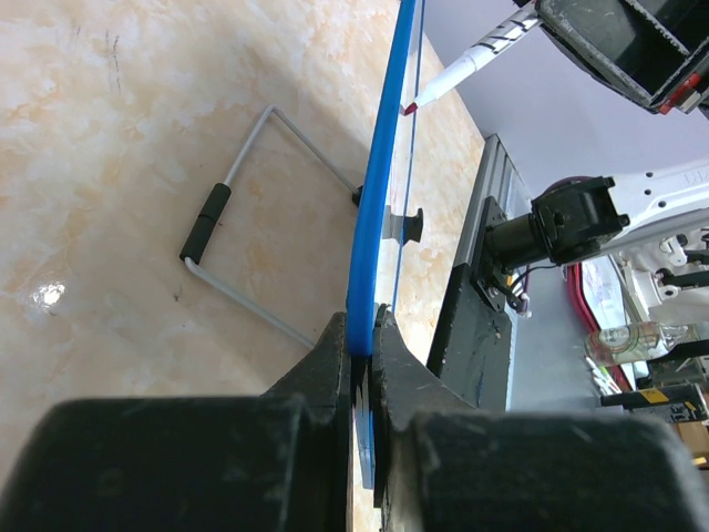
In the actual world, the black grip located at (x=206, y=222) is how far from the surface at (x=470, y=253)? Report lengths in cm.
I get 34.9 cm.
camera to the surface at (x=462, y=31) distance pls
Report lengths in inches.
About 27.6 in from the camera.
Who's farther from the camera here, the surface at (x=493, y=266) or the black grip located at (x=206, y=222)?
The surface at (x=493, y=266), I'd say.
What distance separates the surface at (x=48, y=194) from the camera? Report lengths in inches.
The surface at (x=48, y=194) sits about 7.3 in away.
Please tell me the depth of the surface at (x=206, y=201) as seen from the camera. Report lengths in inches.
Close to 9.7 in.
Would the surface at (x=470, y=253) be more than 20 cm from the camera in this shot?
yes
